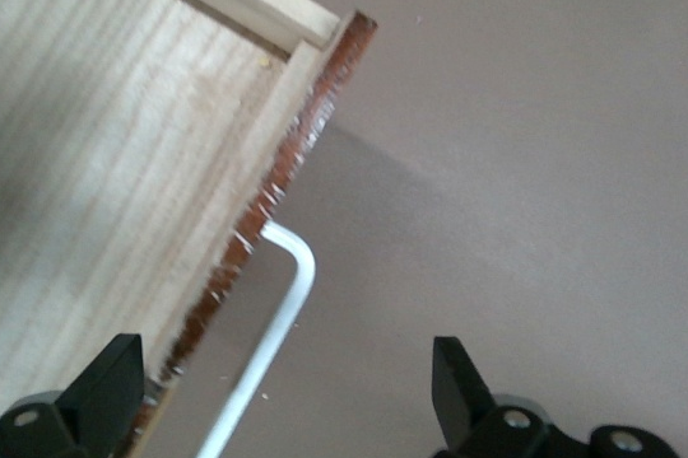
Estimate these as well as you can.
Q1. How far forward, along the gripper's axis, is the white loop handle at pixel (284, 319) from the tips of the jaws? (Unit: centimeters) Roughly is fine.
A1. 18cm

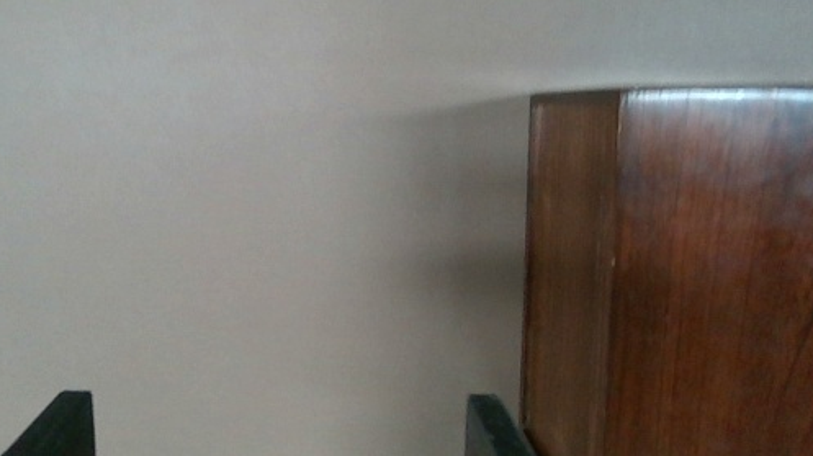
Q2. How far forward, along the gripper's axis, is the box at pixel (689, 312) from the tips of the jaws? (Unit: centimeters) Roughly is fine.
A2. 25cm

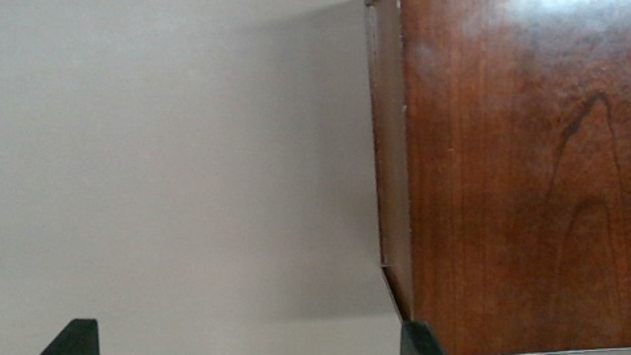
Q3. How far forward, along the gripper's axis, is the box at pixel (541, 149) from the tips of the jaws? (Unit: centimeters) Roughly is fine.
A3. 26cm

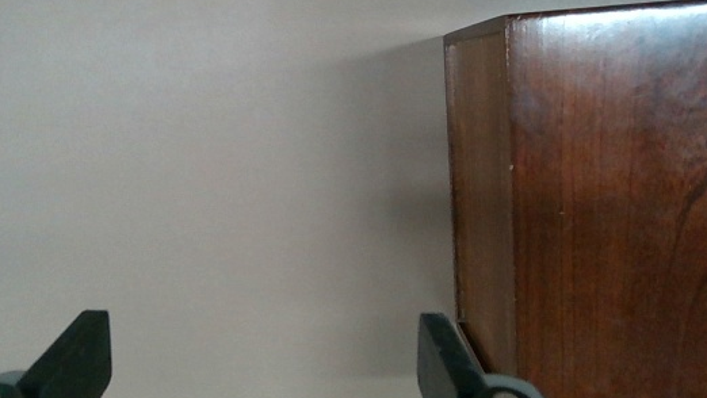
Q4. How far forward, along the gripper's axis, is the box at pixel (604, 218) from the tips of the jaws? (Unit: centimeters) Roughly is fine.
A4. 23cm

